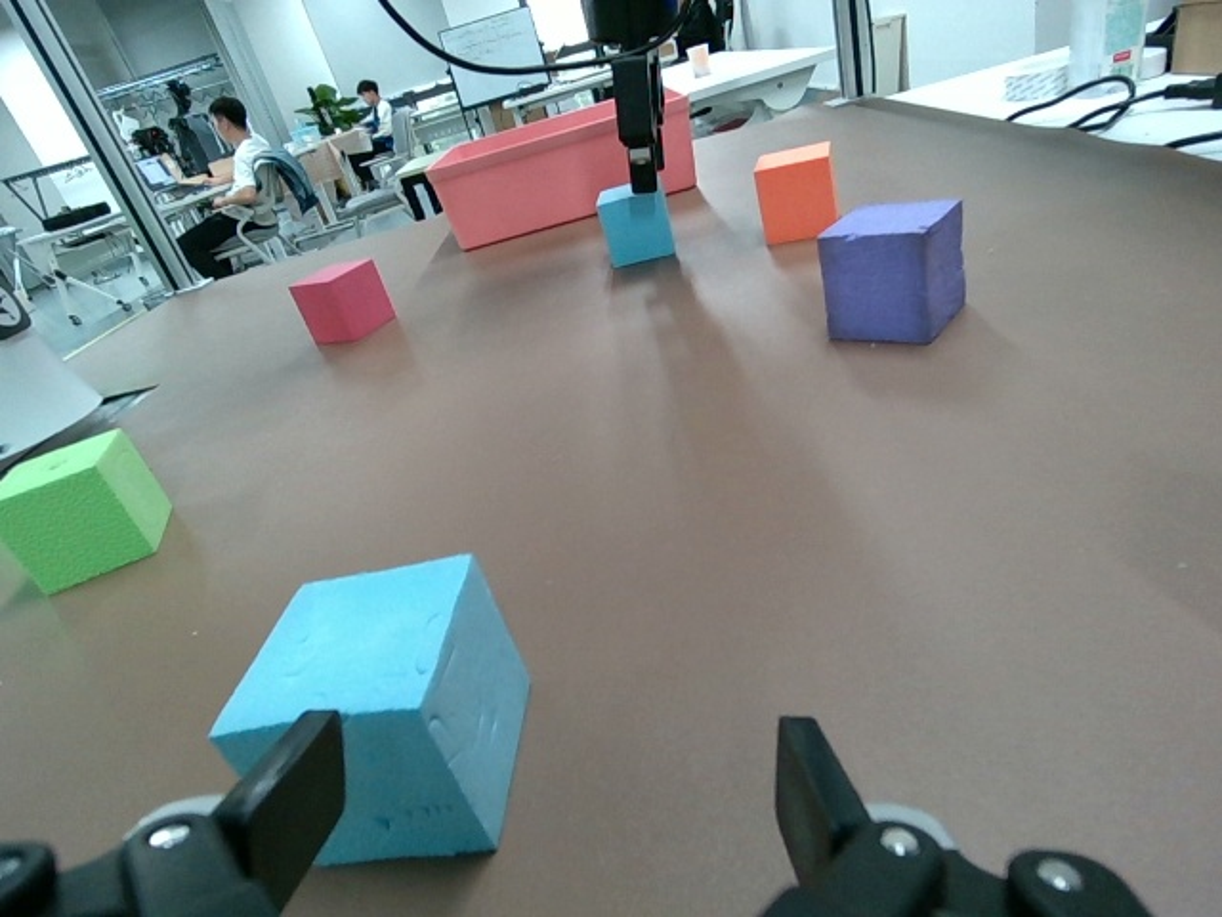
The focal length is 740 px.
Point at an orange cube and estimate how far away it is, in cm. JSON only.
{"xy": [795, 186], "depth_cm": 59.9}
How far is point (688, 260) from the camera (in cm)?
65.0
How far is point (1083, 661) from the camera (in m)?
0.21
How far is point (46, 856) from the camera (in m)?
0.10
